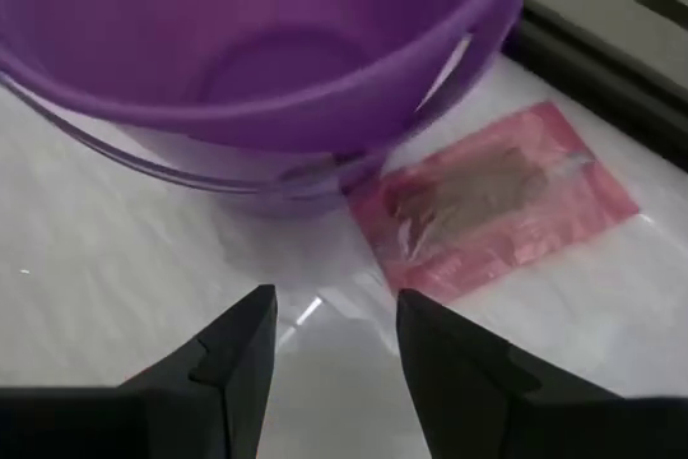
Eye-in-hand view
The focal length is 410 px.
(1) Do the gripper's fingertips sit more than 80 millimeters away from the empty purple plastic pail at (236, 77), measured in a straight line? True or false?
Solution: True.
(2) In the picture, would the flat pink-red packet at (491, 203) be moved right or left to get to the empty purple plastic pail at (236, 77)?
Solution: Left.
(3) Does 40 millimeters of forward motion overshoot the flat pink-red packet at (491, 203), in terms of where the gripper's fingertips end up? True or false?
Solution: False.
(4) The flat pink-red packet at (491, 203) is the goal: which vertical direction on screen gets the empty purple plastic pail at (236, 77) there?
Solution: Down.
